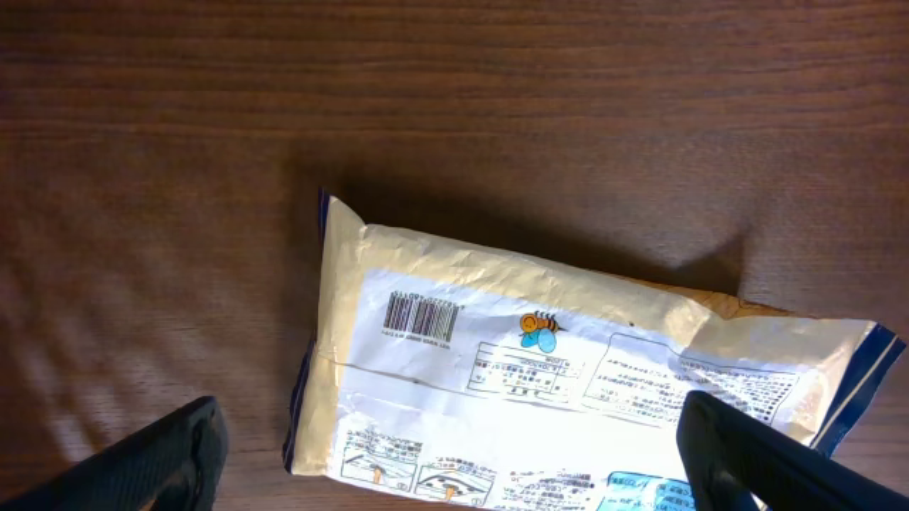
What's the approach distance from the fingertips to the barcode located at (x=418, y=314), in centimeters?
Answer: 6.9
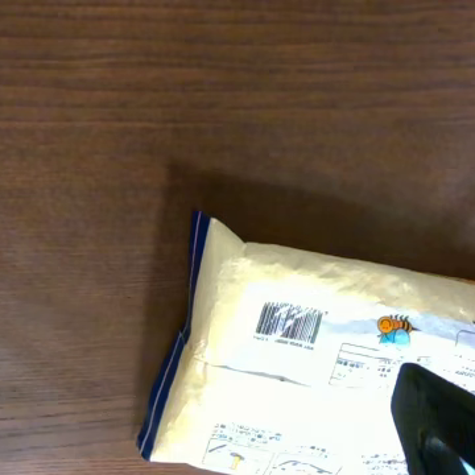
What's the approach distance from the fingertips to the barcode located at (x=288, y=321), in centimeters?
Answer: 7.1
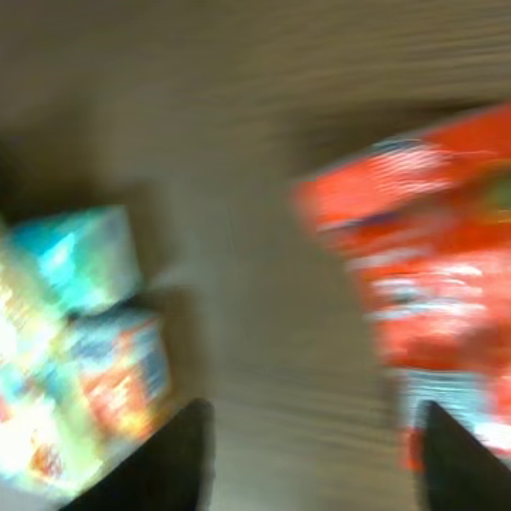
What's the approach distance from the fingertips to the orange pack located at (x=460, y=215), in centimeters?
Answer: 9.7
